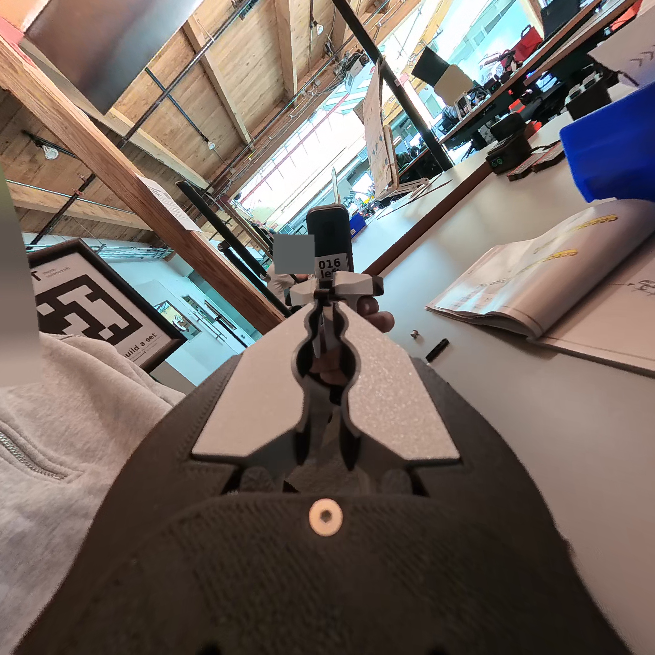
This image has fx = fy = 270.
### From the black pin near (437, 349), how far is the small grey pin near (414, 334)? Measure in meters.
0.059 meters

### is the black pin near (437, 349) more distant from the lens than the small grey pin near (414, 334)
no

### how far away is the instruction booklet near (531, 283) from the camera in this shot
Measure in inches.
8.8 inches

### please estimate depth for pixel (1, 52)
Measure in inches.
56.1 inches

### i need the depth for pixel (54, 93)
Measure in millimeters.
1535 millimeters

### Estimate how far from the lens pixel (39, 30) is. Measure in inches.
62.0 inches

